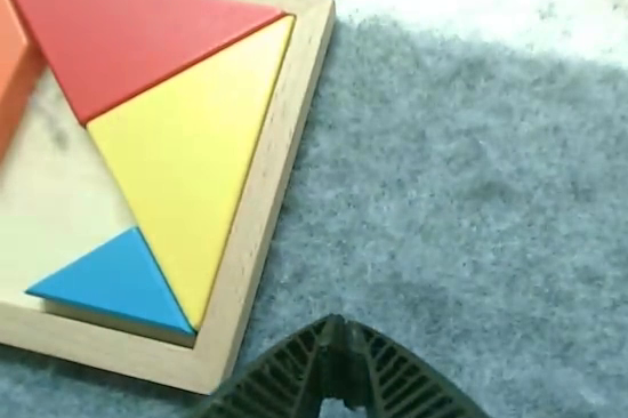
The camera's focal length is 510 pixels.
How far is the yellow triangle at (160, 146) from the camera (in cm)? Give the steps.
Real size ≈ 4.6 cm
Opposite edges: (87, 124), (246, 173)
Apparent size = √((246 − 87)² + (173 − 124)²) = 166 px
Depth = focal length × real size ÷ apparent size = 510 × 4.6 ÷ 166 = 14.1 cm
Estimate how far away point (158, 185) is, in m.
0.138
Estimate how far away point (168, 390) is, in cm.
13.5
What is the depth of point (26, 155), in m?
0.147
